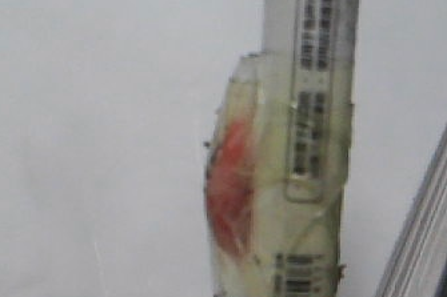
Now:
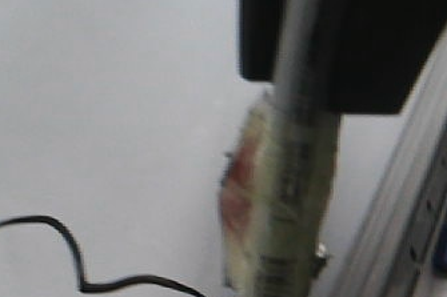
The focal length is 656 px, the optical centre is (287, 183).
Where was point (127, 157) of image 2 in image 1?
[163, 72]
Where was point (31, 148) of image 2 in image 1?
[51, 55]
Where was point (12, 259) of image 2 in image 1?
[29, 184]
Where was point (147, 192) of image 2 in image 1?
[187, 113]
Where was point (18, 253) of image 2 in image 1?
[36, 178]
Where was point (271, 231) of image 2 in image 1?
moved
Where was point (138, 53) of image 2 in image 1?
out of view
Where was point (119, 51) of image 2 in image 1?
out of view
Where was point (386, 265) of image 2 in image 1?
out of view
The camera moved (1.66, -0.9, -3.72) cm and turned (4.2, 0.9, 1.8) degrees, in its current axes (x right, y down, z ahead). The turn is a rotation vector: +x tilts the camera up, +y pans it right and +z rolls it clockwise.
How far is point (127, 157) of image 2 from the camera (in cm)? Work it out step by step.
In image 1: (163, 72)
Lens distortion: small
With the camera's turn undone = (163, 72) rotated by (-4.2, -0.9, -1.8) degrees = (151, 125)
Parallax in y = 125 - 157 = -32 px
Pixels from centre = 125 - 183 = -58 px
Depth = (focal length * move down - pixels from centre * move ahead) / parallax = (656 * (-0.9) - (-58) * (-3.72)) / (-32) = (-590.4 - 215.76) / (-32) = -806.16 / (-32) = 25.2 cm
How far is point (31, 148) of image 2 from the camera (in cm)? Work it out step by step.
In image 1: (51, 55)
Lens distortion: small
With the camera's turn undone = (51, 55) rotated by (-4.2, -0.9, -1.8) degrees = (39, 111)
Parallax in y = 111 - 148 = -37 px
Pixels from centre = 111 - 183 = -72 px
Depth = (focal length * move down - pixels from centre * move ahead) / parallax = (656 * (-0.9) - (-72) * (-3.72)) / (-37) = (-590.4 - 267.84) / (-37) = -858.24 / (-37) = 23.2 cm
